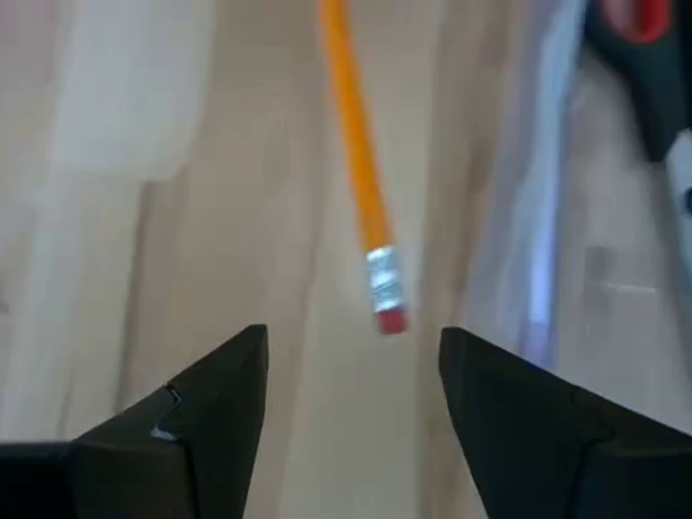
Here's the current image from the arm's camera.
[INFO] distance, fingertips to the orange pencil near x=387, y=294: 4.1 cm.
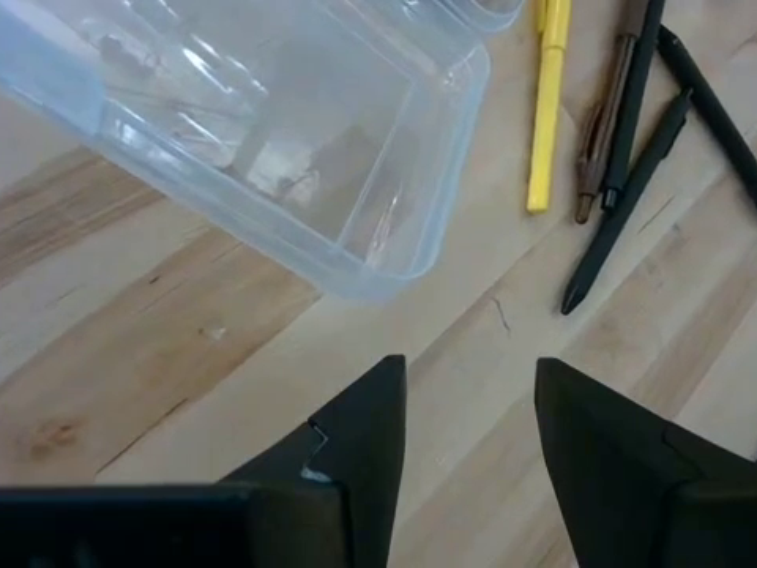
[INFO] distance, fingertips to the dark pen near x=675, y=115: 22.4 cm.
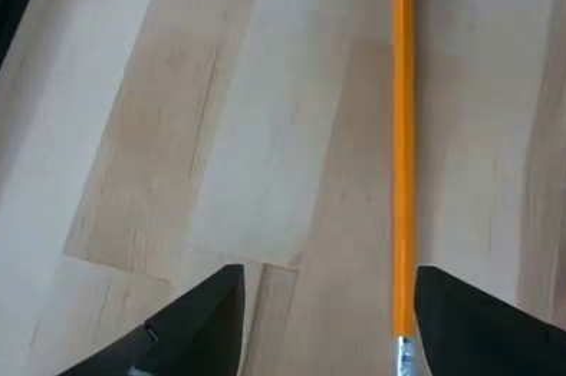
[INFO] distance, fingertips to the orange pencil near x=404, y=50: 11.3 cm.
